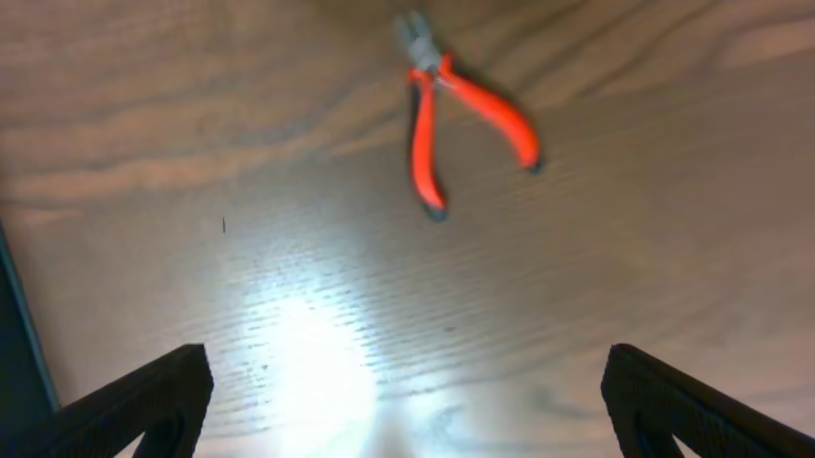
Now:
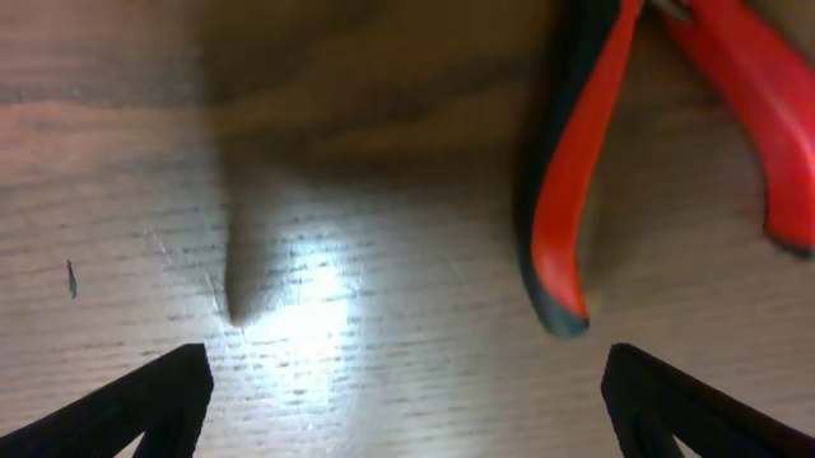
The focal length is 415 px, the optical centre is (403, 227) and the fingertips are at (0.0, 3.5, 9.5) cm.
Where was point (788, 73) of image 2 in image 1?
[491, 102]
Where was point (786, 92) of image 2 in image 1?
[493, 108]
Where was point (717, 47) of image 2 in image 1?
[463, 96]
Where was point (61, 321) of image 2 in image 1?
[218, 246]
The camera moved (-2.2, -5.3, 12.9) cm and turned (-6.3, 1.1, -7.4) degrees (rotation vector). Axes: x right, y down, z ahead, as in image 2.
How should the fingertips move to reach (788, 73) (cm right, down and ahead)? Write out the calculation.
Match in image 1: (491, 102)
Lens distortion: small
With the camera's turn undone = (491, 102) rotated by (6.3, -1.1, 7.4) degrees = (505, 64)
Parallax in x = 505 - 788 = -283 px
Pixels from centre = 505 - 403 = 102 px
Depth = (focal length * move right - pixels from centre * move ahead) / parallax = (415 * (-2.2) - 102 * 12.9) / (-283) = (-913 - 1315.8) / (-283) = -2228.8 / (-283) = 7.9 cm
Right of the camera = (x - centre x) * depth / focal length = (788 - 403) * 7.9 / 415 = 7.3 cm
Down from the camera = (y - centre y) * depth / focal length = (73 - 227) * 7.9 / 415 = -2.9 cm
Offset = (right, down, depth) - fingertips = (7.3, -2.9, 7.9) - (0.0, 3.5, 9.5) = (7.3, -6.4, -1.6) cm
Between the fingers? no
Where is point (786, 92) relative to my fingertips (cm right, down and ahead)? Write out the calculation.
Match in image 1: (493, 108)
Lens distortion: small
With the camera's turn undone = (493, 108) rotated by (6.3, -1.1, 7.4) degrees = (506, 70)
Parallax in x = 506 - 786 = -280 px
Pixels from centre = 506 - 403 = 103 px
Depth = (focal length * move right - pixels from centre * move ahead) / parallax = (415 * (-2.2) - 103 * 12.9) / (-280) = (-913 - 1328.7) / (-280) = -2241.7 / (-280) = 8.0 cm
Right of the camera = (x - centre x) * depth / focal length = (786 - 403) * 8.0 / 415 = 7.4 cm
Down from the camera = (y - centre y) * depth / focal length = (92 - 227) * 8.0 / 415 = -2.6 cm
Offset = (right, down, depth) - fingertips = (7.4, -2.6, 8.0) - (0.0, 3.5, 9.5) = (7.4, -6.1, -1.5) cm
Between the fingers? no
